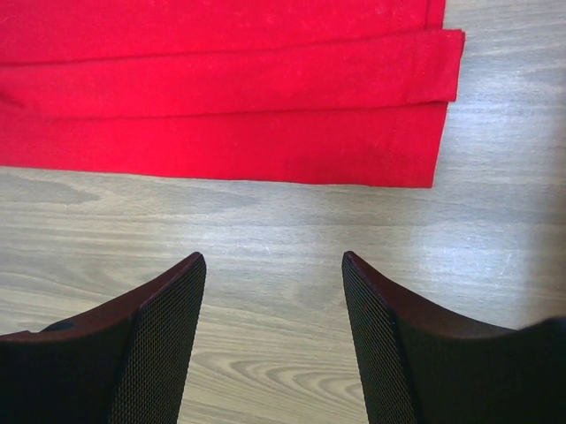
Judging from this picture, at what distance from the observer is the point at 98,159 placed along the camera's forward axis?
0.259 meters

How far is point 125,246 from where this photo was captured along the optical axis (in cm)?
27.5

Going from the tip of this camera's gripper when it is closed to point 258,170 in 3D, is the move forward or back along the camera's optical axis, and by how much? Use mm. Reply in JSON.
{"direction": "forward", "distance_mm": 78}

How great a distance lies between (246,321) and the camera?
26.0 centimetres

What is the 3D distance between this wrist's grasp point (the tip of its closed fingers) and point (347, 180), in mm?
88

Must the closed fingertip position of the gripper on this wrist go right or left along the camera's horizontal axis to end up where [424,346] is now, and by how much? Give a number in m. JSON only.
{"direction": "right", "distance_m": 0.031}

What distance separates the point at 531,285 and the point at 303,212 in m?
0.140

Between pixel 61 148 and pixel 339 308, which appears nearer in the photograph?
pixel 339 308

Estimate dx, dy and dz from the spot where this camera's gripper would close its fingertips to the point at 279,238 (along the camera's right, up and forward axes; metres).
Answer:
(0.002, 0.003, 0.088)

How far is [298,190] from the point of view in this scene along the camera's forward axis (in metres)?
0.225

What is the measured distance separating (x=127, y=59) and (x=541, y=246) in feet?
0.924

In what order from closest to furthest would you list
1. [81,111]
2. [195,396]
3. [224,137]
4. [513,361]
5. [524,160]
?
[513,361] < [524,160] < [224,137] < [81,111] < [195,396]

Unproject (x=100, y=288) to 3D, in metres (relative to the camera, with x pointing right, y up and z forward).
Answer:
(-0.158, -0.064, 0.293)

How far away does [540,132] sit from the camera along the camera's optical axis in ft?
0.594

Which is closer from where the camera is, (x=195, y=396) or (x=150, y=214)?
(x=150, y=214)

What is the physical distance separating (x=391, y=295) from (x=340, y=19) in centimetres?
16.5

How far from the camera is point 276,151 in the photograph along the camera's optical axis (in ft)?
0.724

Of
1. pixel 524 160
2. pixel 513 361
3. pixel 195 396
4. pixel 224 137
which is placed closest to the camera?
pixel 513 361

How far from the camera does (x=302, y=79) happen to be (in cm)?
20.4

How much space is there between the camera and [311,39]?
0.656 feet

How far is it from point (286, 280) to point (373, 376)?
0.478ft

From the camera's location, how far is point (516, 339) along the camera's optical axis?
41mm

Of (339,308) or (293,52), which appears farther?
(339,308)

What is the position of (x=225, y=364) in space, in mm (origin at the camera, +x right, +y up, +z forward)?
(-48, -120, 275)

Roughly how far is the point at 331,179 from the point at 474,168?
0.081m

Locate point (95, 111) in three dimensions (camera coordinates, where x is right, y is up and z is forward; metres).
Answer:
(-0.137, 0.074, 0.247)

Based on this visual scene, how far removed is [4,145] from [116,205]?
0.355ft
